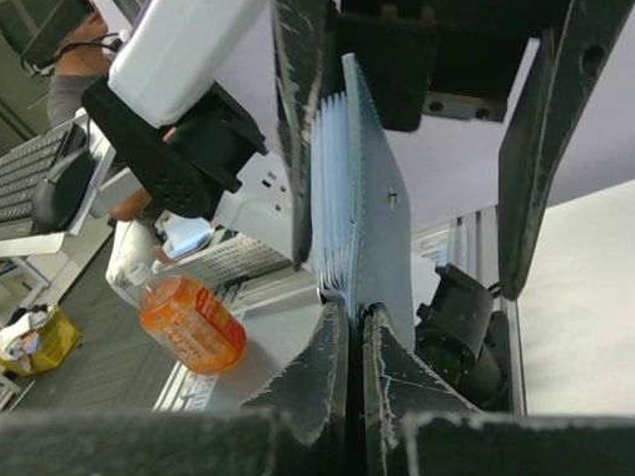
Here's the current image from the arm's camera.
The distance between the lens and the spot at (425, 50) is 0.201 metres.
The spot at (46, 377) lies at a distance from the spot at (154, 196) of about 3.364 metres.
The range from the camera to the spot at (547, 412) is 0.486 metres.
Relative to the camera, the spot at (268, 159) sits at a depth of 0.461 metres.
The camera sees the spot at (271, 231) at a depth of 0.458 metres.
